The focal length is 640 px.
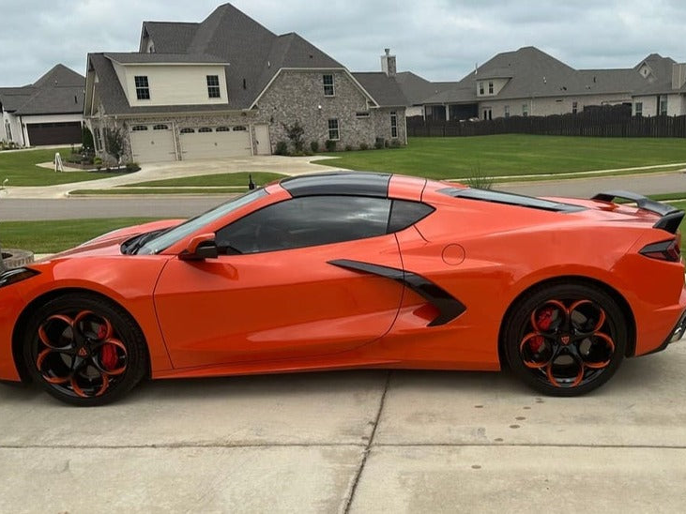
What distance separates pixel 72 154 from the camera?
4331 centimetres

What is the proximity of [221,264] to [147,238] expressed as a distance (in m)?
0.85

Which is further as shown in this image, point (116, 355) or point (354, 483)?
point (116, 355)

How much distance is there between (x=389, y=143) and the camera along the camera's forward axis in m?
44.9

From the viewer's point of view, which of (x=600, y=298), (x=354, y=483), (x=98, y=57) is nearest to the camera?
(x=354, y=483)

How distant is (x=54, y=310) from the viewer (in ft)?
12.7

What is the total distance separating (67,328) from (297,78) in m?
38.3

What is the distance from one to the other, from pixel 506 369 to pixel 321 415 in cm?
130

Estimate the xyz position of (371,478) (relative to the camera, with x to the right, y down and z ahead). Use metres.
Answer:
(0.13, 1.03, 2.99)

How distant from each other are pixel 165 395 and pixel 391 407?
1.44 metres

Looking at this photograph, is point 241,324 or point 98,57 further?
point 98,57

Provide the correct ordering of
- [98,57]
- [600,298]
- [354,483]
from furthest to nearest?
1. [98,57]
2. [600,298]
3. [354,483]

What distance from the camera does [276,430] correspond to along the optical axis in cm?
352

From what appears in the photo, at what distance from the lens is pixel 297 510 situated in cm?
278

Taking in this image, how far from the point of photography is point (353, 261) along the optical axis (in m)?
3.74

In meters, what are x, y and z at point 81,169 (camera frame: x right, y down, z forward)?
(-14.72, -4.94, 36.46)

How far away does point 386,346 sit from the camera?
12.5 ft

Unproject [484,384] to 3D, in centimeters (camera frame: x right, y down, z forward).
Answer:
(89, 80, 402)

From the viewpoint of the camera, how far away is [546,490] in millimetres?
2830

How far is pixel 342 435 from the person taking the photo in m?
3.43

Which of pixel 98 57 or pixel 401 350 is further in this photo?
pixel 98 57

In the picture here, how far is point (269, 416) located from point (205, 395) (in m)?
0.56

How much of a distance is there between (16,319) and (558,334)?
3.22 m
